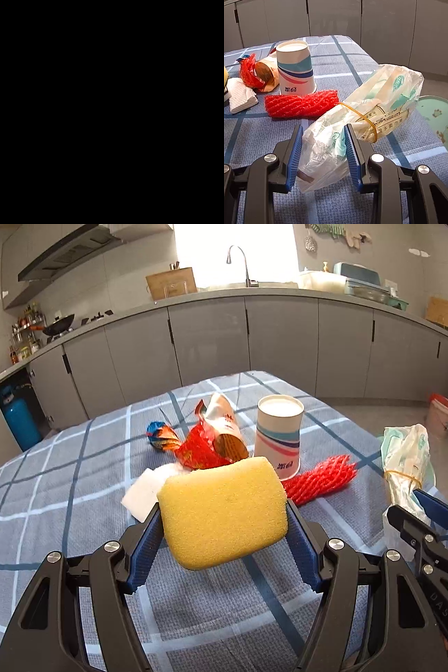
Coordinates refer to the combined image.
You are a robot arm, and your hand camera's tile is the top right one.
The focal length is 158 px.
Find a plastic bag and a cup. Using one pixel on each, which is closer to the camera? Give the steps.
Plastic bag: at (372, 108), depth ≈ 13.8 cm
Cup: at (295, 67), depth ≈ 23.1 cm
Depths: 13.8 < 23.1
Answer: plastic bag
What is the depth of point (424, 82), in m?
1.13
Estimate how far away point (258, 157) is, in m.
0.17
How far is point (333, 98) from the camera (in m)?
0.21
